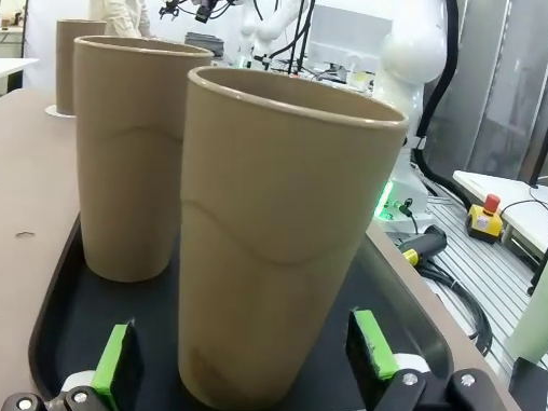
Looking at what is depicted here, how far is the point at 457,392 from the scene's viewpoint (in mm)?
89

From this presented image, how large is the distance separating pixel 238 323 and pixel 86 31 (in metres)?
0.574

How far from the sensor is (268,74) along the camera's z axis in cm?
18.1

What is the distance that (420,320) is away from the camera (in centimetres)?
27.3

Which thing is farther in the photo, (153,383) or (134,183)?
(134,183)

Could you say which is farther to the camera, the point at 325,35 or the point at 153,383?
the point at 325,35

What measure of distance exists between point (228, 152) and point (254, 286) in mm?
51

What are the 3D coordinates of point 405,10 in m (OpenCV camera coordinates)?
(0.229, -0.331, 0.588)

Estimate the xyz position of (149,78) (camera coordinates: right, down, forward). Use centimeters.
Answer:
(-6.5, -6.7, 19.0)

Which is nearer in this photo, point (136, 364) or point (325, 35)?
point (136, 364)

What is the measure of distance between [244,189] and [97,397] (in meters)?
0.078

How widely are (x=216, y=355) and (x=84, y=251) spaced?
142mm

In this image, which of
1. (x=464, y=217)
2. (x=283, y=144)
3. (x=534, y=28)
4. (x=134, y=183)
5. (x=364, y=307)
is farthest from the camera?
(x=534, y=28)

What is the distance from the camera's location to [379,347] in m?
0.115

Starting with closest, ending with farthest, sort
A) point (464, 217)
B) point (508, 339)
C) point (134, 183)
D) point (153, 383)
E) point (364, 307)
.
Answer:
1. point (153, 383)
2. point (134, 183)
3. point (364, 307)
4. point (508, 339)
5. point (464, 217)

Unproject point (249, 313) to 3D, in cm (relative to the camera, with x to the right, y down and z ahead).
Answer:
(-0.9, 4.3, 15.0)

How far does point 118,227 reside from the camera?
23.2 centimetres

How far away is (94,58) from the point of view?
18.2cm

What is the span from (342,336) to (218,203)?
163mm

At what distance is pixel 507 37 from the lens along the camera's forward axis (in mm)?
2548

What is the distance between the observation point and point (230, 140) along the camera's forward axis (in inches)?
4.73

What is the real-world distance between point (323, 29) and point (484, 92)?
4.976ft

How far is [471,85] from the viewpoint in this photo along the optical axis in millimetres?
3036
